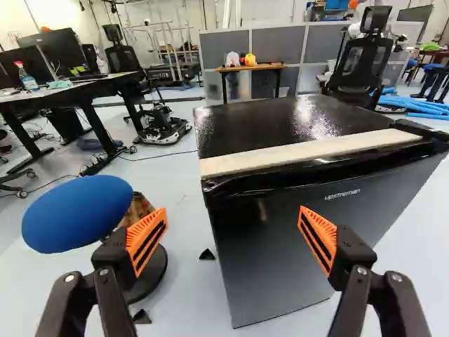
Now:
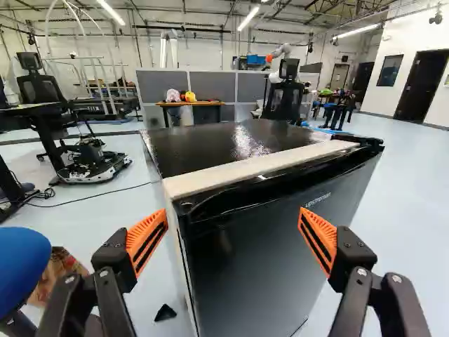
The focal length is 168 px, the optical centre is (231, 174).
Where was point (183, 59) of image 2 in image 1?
[248, 13]
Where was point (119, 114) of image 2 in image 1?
[184, 80]
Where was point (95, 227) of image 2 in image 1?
[163, 180]
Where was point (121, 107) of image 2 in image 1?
[186, 72]
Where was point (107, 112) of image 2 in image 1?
[175, 79]
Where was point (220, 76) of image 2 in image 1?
[286, 33]
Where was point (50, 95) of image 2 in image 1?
[130, 64]
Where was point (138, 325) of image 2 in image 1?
[187, 258]
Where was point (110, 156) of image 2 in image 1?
[175, 122]
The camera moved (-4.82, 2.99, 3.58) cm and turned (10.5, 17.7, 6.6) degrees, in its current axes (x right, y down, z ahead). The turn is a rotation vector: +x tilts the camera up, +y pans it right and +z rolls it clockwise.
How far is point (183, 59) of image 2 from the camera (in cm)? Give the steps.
Same point in image 1: (248, 13)
Lens distortion: small
Corrected for the turn = (248, 13) rotated by (-10.5, -17.7, -6.6) degrees = (182, 62)
Shift in y = 62 - 59 = 3 px, too small to triangulate
Estimated depth: about 670.8 cm
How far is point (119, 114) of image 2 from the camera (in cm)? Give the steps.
Same point in image 1: (184, 80)
Lens distortion: small
Corrected for the turn = (184, 80) rotated by (-10.5, -17.7, -6.6) degrees = (117, 116)
Shift in x = 117 - 119 = -2 px, too small to triangulate
Estimated depth: about 468.0 cm
